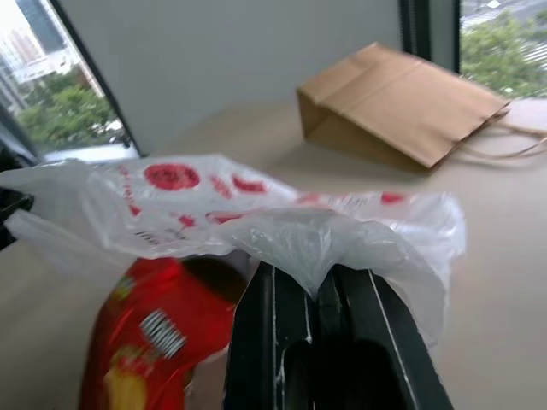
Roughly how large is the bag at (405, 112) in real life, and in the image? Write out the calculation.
Real size ≈ 22.6 cm
Endpoints: (308, 80), (469, 134)
Size in the image = √((469 - 308)² + (134 - 80)²) = 170 px
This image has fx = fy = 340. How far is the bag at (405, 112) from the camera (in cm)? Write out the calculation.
Distance = focal length × real size / size in the image = 340 × 22.6 / 170 = 45.2 cm
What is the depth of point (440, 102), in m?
0.429
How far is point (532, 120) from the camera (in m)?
0.388
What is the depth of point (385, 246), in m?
0.076
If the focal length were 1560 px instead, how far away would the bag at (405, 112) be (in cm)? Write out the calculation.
Distance = focal length × real size / size in the image = 1560 × 22.6 / 170 = 207.4 cm
